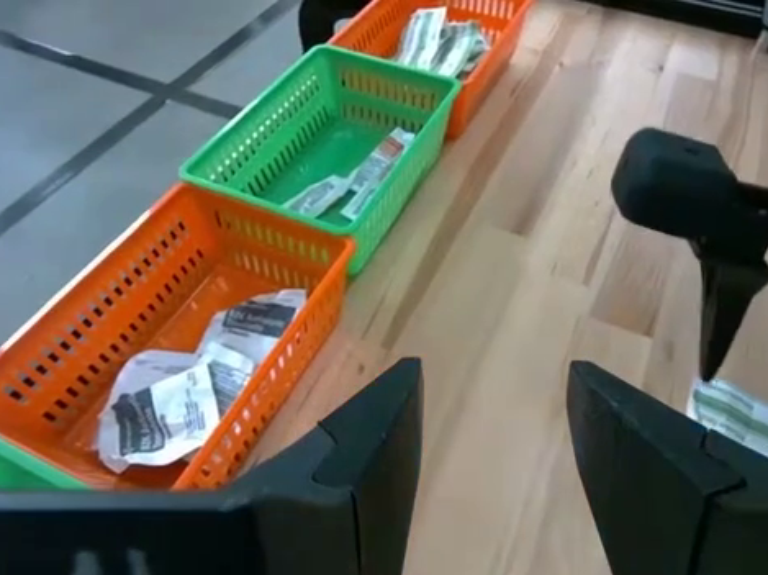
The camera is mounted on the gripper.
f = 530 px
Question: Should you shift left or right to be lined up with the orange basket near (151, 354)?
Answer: Left.

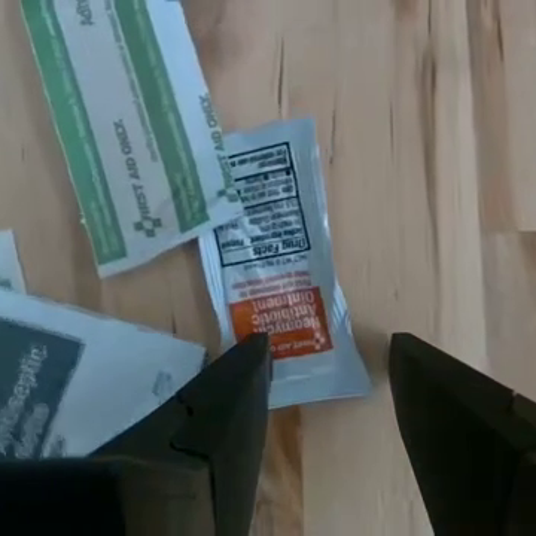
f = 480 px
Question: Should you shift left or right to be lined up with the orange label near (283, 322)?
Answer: Left.

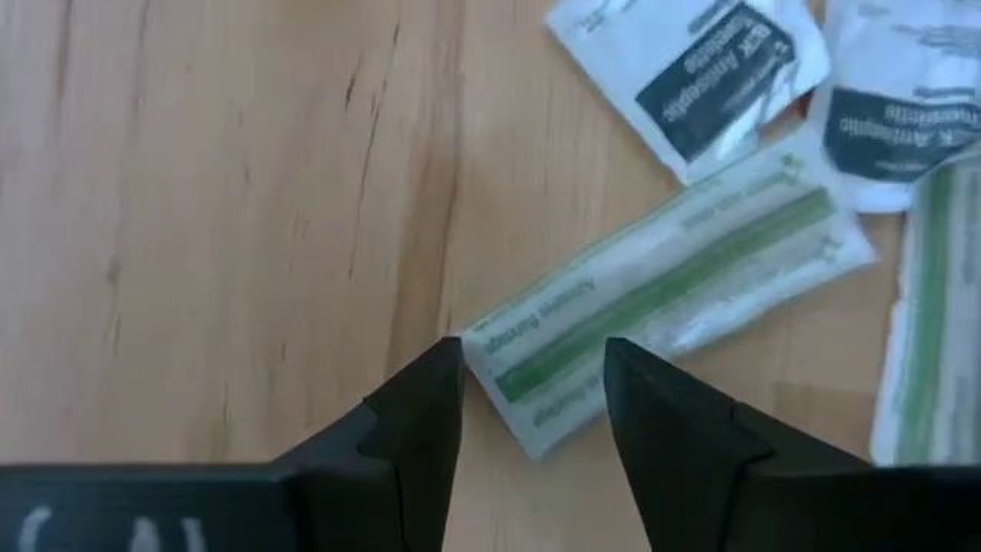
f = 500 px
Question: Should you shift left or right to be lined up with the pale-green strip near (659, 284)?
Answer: Right.

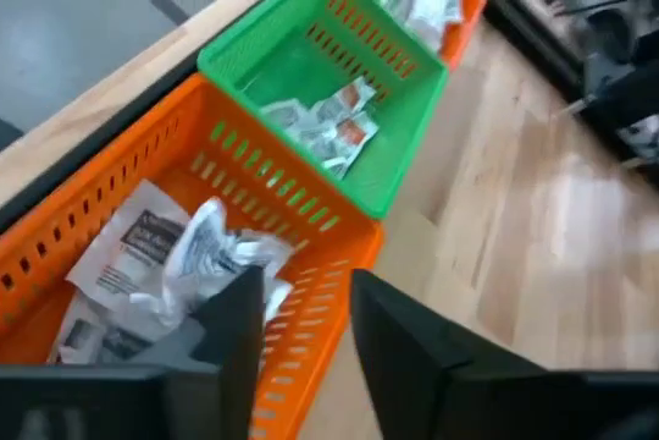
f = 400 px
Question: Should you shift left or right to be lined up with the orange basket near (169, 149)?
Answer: Left.

